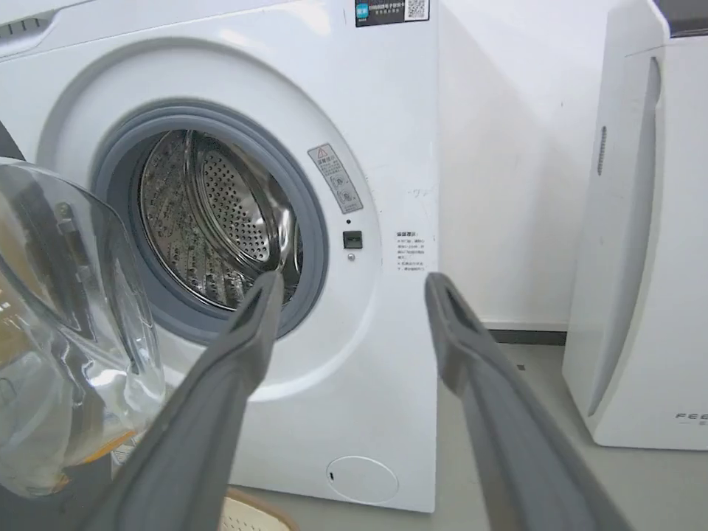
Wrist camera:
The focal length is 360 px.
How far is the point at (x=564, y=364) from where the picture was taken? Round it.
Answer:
82 cm
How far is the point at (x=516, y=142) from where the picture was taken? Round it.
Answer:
79 cm
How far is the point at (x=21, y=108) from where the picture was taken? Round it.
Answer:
43 cm
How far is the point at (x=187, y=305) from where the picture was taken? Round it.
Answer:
57 cm
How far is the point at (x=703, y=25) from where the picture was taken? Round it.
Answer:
40 cm
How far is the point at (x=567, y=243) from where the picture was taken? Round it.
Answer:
85 cm
